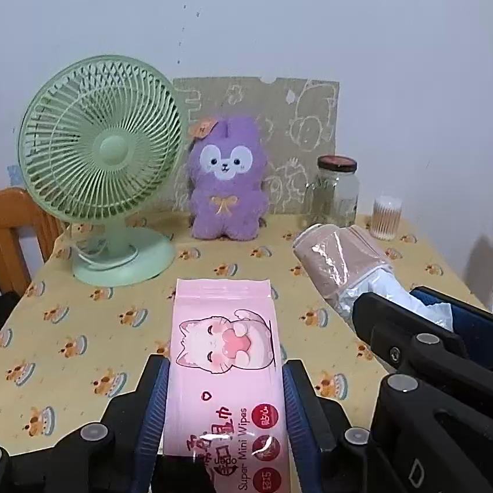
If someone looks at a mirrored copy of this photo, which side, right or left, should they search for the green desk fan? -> Right.
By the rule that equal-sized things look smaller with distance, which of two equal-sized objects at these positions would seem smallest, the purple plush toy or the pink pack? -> The purple plush toy.
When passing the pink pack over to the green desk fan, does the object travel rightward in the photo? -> No.
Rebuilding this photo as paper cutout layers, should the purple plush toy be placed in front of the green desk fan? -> No.
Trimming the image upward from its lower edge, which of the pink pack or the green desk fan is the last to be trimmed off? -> The green desk fan.
